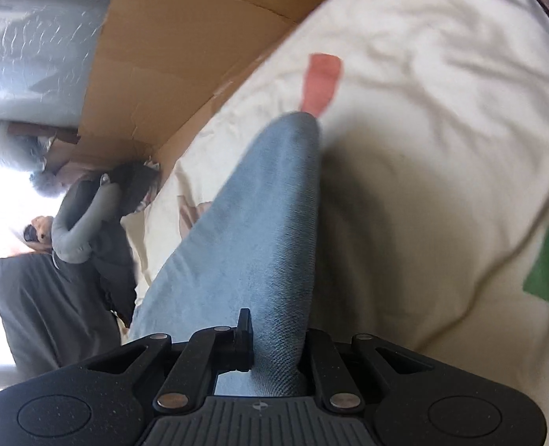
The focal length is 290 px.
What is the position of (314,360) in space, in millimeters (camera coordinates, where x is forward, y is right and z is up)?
(74, 11, -37)

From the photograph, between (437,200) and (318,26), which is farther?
(318,26)

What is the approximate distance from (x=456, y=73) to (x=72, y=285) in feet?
2.959

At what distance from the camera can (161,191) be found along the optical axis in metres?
0.547

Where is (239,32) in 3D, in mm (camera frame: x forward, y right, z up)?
(312, -41, 241)

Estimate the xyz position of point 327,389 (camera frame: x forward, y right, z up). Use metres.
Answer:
(0.058, 0.012, -0.037)

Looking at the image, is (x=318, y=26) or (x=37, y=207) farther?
(x=37, y=207)

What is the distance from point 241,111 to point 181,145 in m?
0.257

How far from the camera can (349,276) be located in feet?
0.622

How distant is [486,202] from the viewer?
0.401 feet

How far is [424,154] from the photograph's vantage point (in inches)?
6.12

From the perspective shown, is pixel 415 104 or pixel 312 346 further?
pixel 415 104

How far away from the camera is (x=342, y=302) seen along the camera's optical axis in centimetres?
19.1

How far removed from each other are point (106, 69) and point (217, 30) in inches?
8.09

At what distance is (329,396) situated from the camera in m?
0.056

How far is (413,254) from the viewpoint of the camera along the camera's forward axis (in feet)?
0.509

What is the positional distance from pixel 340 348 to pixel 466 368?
92 mm

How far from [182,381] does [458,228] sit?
14.5 centimetres

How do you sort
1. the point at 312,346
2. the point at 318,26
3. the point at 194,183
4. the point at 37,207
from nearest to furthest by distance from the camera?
1. the point at 312,346
2. the point at 318,26
3. the point at 194,183
4. the point at 37,207

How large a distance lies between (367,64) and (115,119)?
21.20 inches

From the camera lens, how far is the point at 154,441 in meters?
0.039

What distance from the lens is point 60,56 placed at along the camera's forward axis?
0.348 meters

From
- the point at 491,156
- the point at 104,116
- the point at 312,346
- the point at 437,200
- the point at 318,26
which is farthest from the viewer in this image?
the point at 104,116
